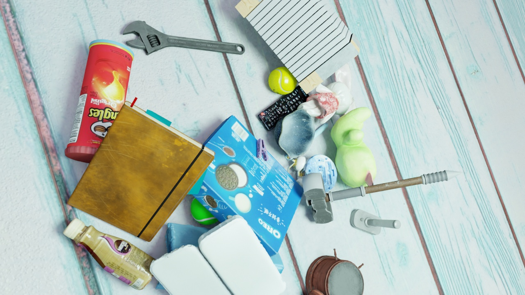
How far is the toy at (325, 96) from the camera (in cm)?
92.5
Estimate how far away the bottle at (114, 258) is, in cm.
65.3
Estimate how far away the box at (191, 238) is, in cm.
74.7
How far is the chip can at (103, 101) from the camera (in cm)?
68.5
